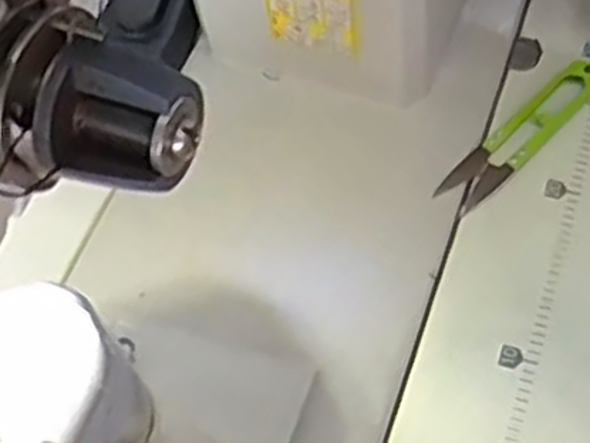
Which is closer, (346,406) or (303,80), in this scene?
(346,406)

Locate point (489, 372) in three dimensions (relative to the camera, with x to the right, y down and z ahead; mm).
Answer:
(95, 74, 433)

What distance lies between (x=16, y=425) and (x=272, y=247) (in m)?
0.231

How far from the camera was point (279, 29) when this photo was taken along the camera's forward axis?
0.488 meters

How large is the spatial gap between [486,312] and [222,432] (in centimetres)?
13.9

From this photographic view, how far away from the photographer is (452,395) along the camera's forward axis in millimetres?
431

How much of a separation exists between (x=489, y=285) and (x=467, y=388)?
0.056 meters

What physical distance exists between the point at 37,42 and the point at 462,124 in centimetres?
38.7

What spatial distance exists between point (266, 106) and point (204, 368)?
15.8 centimetres

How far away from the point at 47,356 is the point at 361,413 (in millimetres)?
195

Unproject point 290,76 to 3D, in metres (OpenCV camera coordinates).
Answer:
(-0.001, -0.083, 0.526)

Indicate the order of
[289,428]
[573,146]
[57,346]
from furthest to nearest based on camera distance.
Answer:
1. [573,146]
2. [289,428]
3. [57,346]

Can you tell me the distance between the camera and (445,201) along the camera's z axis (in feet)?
1.594

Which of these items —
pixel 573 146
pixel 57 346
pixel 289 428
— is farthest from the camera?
pixel 573 146

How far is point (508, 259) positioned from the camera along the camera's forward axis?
0.460 metres

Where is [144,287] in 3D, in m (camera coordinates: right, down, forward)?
(-0.073, 0.033, 0.473)

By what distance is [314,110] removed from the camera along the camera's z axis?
20.41 inches

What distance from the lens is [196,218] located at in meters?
0.492

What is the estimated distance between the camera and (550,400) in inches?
16.34

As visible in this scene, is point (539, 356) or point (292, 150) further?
point (292, 150)

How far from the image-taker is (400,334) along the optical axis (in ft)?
1.475

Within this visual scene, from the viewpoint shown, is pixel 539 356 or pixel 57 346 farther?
pixel 539 356

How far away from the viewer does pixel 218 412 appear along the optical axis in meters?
0.434
